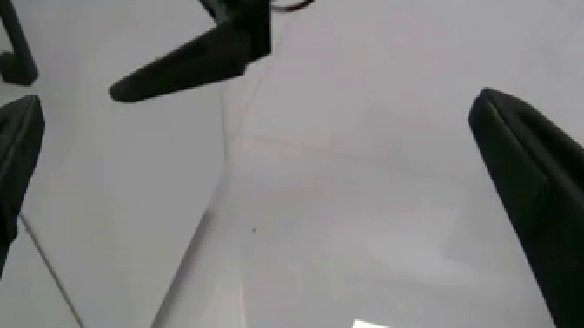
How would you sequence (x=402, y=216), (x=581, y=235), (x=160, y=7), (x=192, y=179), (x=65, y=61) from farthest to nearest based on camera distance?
(x=402, y=216), (x=192, y=179), (x=160, y=7), (x=65, y=61), (x=581, y=235)

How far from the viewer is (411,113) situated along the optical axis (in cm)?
115.9

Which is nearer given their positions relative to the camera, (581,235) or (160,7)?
(581,235)

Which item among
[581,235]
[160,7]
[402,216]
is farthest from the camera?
[402,216]

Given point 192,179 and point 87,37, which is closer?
point 87,37

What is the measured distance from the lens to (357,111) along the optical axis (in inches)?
45.35

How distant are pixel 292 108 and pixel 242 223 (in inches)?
11.58

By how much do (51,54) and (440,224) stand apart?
729 mm

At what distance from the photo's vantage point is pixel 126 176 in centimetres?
58.0

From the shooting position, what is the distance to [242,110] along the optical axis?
1163 millimetres

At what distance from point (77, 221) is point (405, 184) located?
658 mm

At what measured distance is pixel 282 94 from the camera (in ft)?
3.903

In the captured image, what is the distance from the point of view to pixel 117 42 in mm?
515

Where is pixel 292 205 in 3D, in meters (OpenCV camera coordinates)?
(-0.001, 0.073, 1.009)

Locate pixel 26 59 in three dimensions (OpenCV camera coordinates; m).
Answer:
(-0.175, -0.069, 0.357)

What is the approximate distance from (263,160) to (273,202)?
100mm

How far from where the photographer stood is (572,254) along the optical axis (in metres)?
0.103

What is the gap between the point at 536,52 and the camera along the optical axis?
1242mm

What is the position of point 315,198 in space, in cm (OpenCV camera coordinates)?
(3.8, 6.1, 101.6)

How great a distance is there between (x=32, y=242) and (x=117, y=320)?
0.718ft

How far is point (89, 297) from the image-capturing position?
555 mm

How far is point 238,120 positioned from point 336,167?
225 mm
